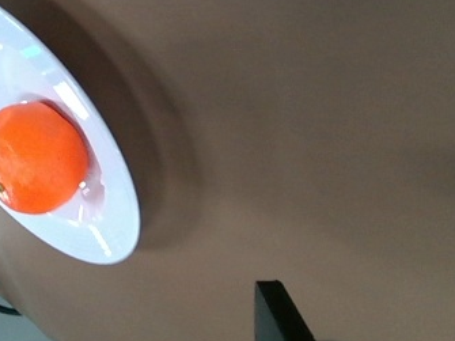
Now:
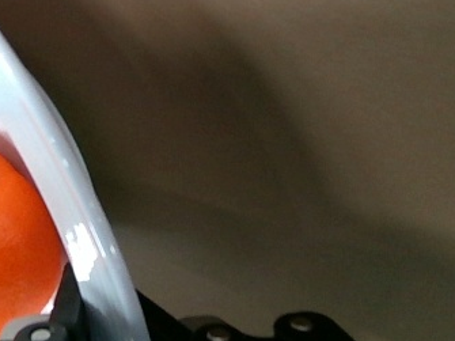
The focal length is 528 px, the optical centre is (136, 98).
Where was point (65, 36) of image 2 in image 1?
[63, 47]
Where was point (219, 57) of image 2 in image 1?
[128, 68]
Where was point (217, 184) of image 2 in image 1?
[127, 121]
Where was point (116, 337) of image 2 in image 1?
on the gripper
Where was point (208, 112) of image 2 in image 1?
[123, 89]
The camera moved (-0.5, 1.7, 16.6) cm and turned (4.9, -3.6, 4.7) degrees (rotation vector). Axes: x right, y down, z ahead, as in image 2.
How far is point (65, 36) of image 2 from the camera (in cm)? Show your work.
Same point in image 1: (63, 47)
Lens distortion: small
With the camera's turn undone = (63, 47) rotated by (-4.9, 3.6, -4.7) degrees = (95, 97)
Shift in y = 97 - 36 = 61 px
Pixels from centre = 97 - 98 = -1 px
Depth = (focal length * move down - pixels from centre * move ahead) / shift = (528 * 1.7 - (-1) * 16.6) / 61 = (897.6 - (-16.6)) / 61 = 914.2 / 61 = 15.0 cm
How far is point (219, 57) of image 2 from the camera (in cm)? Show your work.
Same point in image 1: (128, 68)
Lens distortion: small
With the camera's turn undone = (128, 68) rotated by (-4.9, 3.6, -4.7) degrees = (161, 113)
Shift in x = 161 - 219 = -58 px
Pixels from centre = 161 - 136 = 25 px
Depth = (focal length * move right - pixels from centre * move ahead) / shift = (528 * (-0.5) - 25 * 16.6) / (-58) = (-264 - 415) / (-58) = -679 / (-58) = 11.7 cm
